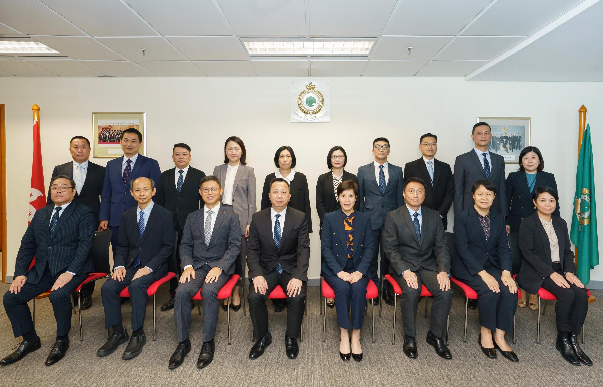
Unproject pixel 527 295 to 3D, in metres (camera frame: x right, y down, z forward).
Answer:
(2.87, 1.29, 3.64)

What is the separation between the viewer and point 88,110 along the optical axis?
4.31 meters

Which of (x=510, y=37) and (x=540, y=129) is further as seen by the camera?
(x=540, y=129)

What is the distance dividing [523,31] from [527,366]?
3132 mm

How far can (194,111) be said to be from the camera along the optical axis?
14.2 feet

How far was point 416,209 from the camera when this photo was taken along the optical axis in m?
2.91

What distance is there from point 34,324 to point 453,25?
195 inches

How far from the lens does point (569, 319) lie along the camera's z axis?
102 inches

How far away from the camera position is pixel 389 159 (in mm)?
4316

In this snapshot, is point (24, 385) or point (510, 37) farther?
point (510, 37)

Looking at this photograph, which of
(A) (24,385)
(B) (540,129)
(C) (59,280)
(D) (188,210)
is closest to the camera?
(A) (24,385)

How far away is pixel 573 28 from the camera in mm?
2666

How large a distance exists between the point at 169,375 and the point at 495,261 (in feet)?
10.3

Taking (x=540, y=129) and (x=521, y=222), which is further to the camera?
(x=540, y=129)

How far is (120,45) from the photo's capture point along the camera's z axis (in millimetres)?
3232

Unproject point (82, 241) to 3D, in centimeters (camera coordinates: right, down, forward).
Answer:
(-215, 47, 282)

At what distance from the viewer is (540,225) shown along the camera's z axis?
2879mm

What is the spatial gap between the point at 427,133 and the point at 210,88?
328 centimetres

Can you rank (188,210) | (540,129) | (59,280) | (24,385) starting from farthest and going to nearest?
(540,129) > (188,210) > (59,280) > (24,385)

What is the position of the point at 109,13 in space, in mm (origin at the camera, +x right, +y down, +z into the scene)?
(-1723, -1618, 2586)

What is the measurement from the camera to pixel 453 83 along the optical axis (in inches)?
168

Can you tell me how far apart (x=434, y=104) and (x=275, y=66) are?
2.39 metres

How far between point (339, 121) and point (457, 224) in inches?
86.9
